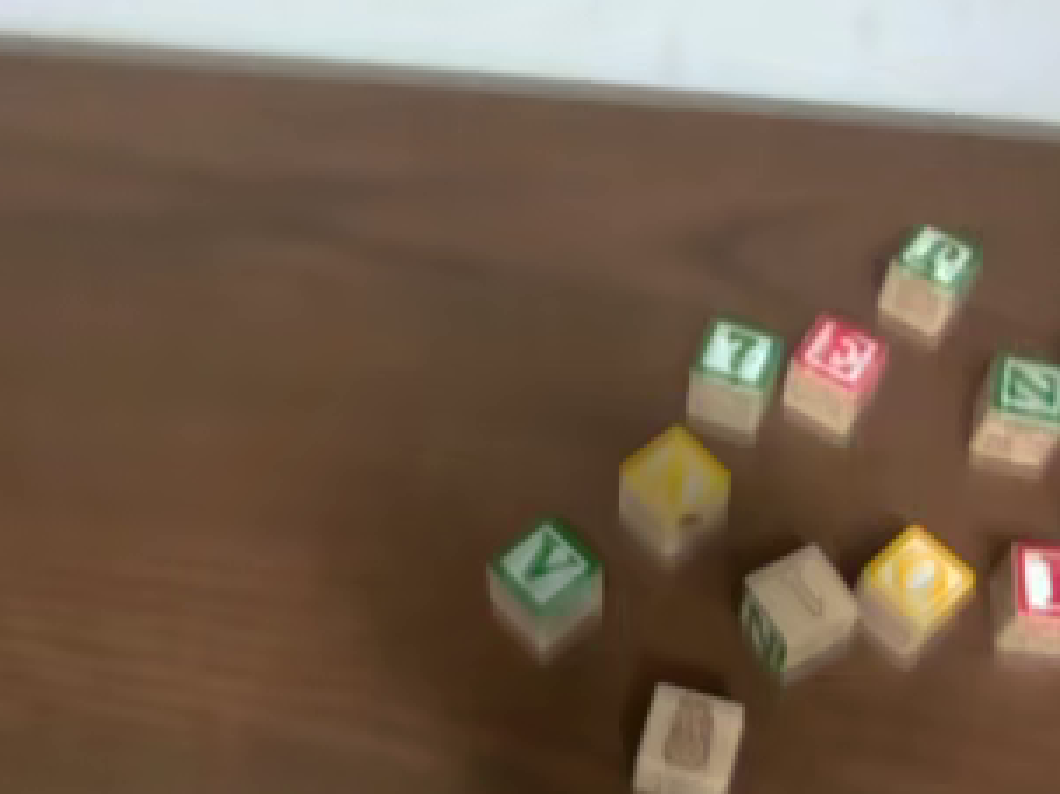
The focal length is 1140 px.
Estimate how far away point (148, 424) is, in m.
0.47
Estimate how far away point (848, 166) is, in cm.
54.1
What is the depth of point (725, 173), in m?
0.54
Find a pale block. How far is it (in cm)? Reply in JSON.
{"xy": [697, 725], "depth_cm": 37.3}
